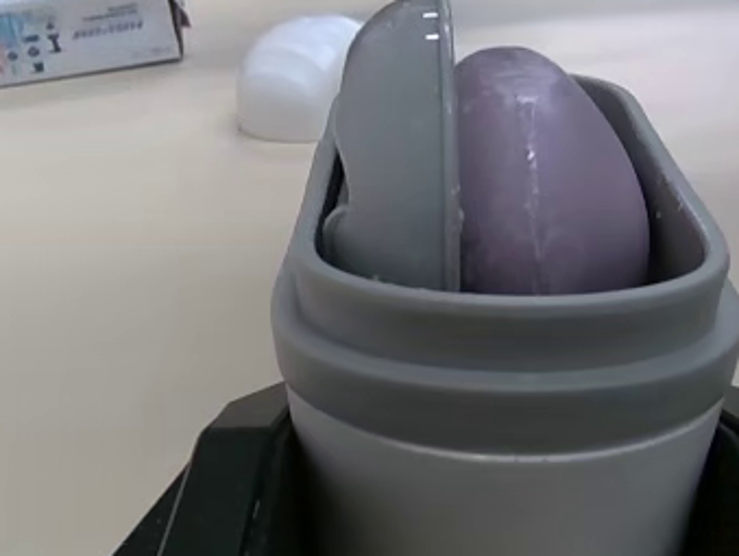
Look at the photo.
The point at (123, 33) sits 389 mm from the camera.
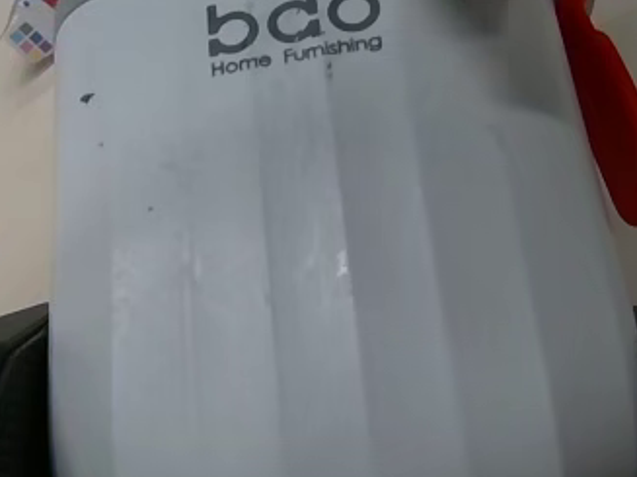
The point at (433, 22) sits 83 mm from the camera.
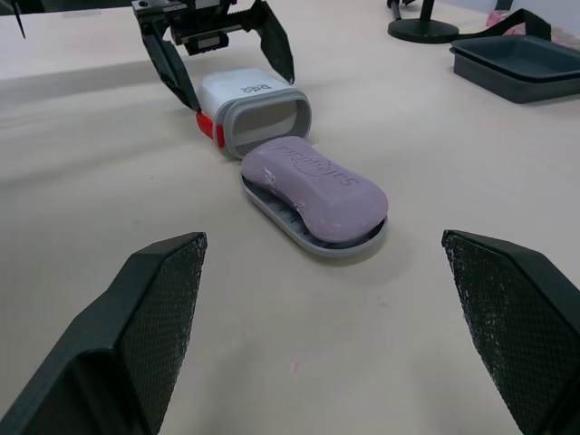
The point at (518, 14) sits 452 mm from the camera.
